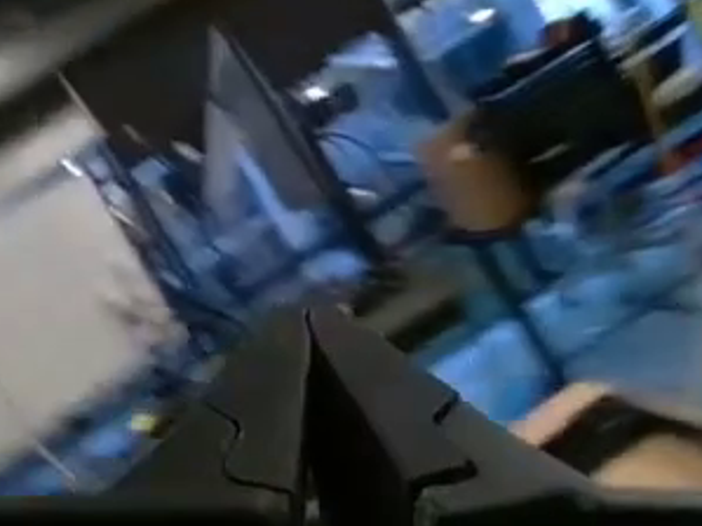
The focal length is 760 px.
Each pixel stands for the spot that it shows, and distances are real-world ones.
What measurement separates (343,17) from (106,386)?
188.5cm

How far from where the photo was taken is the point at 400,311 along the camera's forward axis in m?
1.224

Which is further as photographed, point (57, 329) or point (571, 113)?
point (57, 329)

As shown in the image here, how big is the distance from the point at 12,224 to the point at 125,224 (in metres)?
0.465

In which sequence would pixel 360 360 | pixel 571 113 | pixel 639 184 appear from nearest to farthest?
pixel 360 360 < pixel 571 113 < pixel 639 184

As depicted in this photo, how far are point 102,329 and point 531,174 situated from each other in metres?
1.756

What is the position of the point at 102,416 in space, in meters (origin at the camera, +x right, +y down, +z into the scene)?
(-1.009, 0.623, 3.023)

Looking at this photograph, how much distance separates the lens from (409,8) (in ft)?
11.188

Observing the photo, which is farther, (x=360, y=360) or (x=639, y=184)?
(x=639, y=184)

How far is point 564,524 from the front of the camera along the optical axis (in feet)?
0.139

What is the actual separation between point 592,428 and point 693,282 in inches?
110.74

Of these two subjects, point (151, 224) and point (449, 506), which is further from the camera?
point (151, 224)

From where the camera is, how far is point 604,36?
8.194ft

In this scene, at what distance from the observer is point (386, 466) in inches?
2.77

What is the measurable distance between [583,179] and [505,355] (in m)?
1.142

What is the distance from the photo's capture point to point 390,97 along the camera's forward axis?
337.9 cm

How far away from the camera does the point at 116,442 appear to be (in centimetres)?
303.6

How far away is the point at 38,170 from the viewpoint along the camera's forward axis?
3007 millimetres

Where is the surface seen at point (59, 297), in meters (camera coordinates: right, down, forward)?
(-1.192, 0.142, 3.006)

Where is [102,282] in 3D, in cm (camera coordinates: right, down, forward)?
(-102.7, 8.4, 304.9)

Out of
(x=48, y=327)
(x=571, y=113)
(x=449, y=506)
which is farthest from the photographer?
(x=48, y=327)

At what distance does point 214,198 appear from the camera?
313.8 centimetres

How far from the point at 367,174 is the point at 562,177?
1014mm
